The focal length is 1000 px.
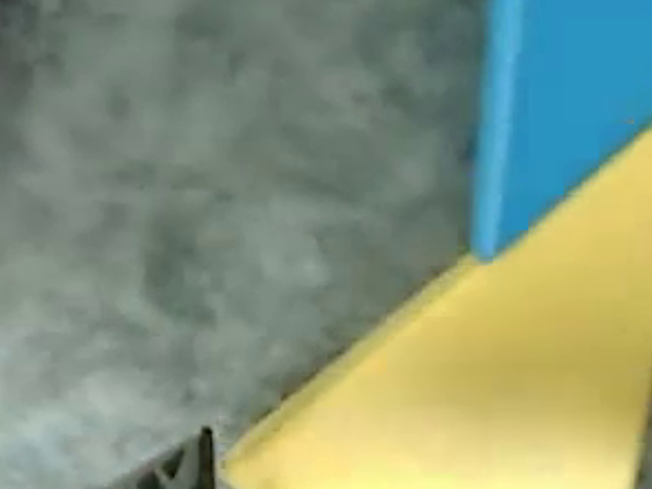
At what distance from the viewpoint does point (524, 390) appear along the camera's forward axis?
0.11 metres

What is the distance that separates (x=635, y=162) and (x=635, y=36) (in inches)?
0.48

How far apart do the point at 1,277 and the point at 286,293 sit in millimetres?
33

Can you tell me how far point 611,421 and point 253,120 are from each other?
5.1 cm

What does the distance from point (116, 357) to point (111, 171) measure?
0.02 metres

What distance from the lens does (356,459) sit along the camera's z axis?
11.2 centimetres

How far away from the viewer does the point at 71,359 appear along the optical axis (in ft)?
0.38

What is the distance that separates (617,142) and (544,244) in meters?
0.01

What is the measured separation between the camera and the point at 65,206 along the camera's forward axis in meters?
0.11

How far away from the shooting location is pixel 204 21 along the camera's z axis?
10.4 centimetres

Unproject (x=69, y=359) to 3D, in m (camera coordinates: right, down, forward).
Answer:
(-0.030, 0.013, 0.117)

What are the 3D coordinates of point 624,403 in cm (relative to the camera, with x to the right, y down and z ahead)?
(3.2, 1.7, 10.9)

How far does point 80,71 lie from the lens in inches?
4.15

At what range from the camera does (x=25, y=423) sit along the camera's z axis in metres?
0.12

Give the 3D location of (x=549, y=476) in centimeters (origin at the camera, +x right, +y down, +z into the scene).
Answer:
(2.5, 2.6, 11.2)

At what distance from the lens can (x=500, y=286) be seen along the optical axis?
0.346ft

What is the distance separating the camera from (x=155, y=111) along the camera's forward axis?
0.350 feet
